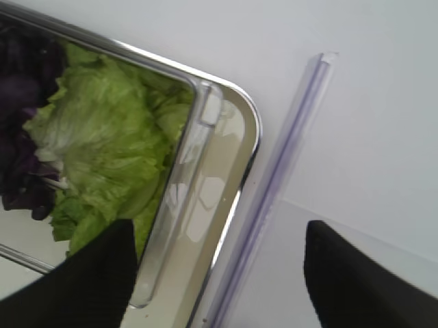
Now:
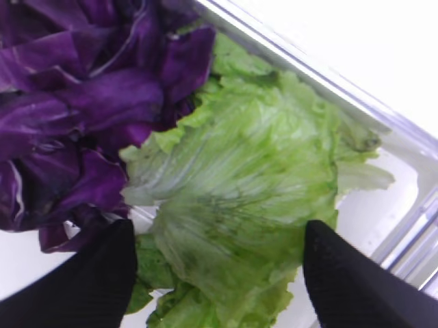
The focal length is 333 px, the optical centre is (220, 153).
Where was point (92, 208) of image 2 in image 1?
[30, 174]
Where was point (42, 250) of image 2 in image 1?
[4, 208]
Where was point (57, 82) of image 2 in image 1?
out of view
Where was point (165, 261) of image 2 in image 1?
[85, 202]
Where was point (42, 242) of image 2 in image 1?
[4, 203]
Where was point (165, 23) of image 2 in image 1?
[33, 45]
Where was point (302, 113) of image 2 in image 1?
[122, 78]
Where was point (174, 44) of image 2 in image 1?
[44, 56]
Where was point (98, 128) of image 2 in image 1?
[10, 115]
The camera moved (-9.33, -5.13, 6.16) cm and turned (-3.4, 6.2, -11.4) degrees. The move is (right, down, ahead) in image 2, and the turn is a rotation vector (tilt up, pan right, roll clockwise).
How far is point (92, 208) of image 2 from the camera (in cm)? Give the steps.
In image 1: (30, 174)
Lens distortion: small
Without the rotation = (30, 174) rotated by (3.4, -6.2, 11.4) degrees = (-20, 111)
Disparity in x = -20 - 92 = -112 px
Pixels from centre = -20 - 220 = -240 px
Depth = (focal length * move right - pixels from centre * move ahead) / disparity = (333 * (-9.33) - (-240) * 6.16) / (-112) = (-3106.89 - (-1478.4)) / (-112) = -1628.49 / (-112) = 14.5 cm
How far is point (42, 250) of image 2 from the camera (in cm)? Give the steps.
In image 1: (4, 208)
Lens distortion: small
Without the rotation = (4, 208) rotated by (3.4, -6.2, 11.4) degrees = (-55, 141)
Disparity in y = 141 - 250 = -109 px
Pixels from centre = 141 - 153 = -12 px
Depth = (focal length * move down - pixels from centre * move ahead) / disparity = (333 * (-5.13) - (-12) * 6.16) / (-109) = (-1708.29 - (-73.92)) / (-109) = -1634.37 / (-109) = 15.0 cm
